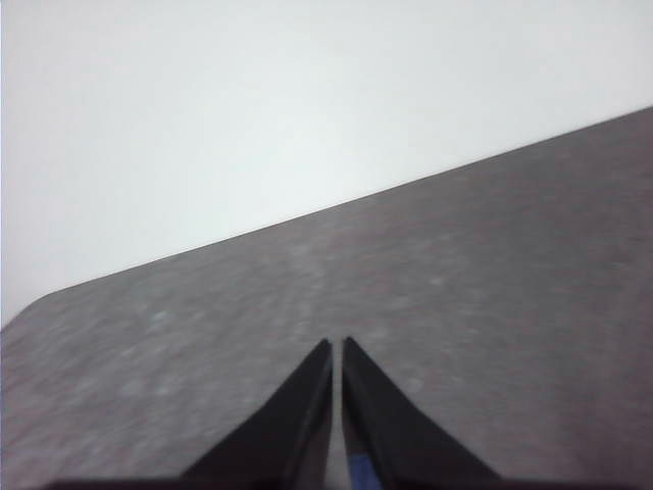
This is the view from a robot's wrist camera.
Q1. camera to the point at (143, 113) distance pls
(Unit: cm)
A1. 73.6 centimeters

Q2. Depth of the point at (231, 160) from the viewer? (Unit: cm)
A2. 75.5 centimeters

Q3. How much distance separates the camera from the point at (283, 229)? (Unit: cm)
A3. 78.2 centimeters

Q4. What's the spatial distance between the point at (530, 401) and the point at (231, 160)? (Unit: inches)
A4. 22.9 inches

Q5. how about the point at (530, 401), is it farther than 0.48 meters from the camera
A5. no

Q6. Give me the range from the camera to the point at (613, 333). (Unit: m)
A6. 0.353 meters

